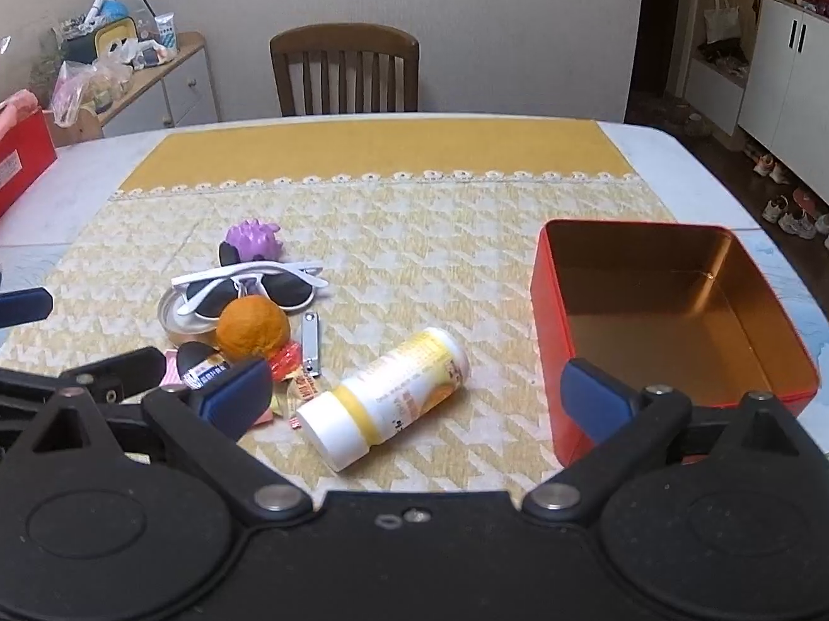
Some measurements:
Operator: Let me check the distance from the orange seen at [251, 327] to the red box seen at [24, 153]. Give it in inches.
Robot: 25.5 in
